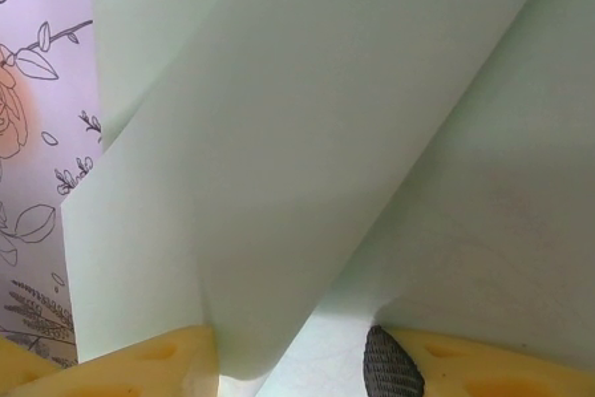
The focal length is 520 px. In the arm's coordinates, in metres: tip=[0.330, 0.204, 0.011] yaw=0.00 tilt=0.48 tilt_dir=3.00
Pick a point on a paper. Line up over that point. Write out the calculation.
Paper: at (258, 161)
Spot straight below the gripper: (314, 332)
Error right in the picture ≈ -0.006 m
Error up in the picture ≈ 0.037 m
Picture right, in the arm's axes = (cos(yaw), sin(yaw)) = (cos(0.00), sin(0.00)) = (1.000, 0.000)
Picture up, in the arm's axes = (-sin(yaw), cos(yaw)) = (0.000, 1.000)
Move = error right × picture right + error up × picture up = -0.006 × (1.000, 0.000) + 0.037 × (0.000, 1.000) = (-0.006, 0.037) m
Target = tip + move = (0.330, 0.204) + (-0.006, 0.037) = (0.324, 0.241) m
Distance to move = √((-0.006)² + 0.037²) = 0.037 m
Already lined up (within 0.02 m)? 0.037 ≥ 0.02, so no
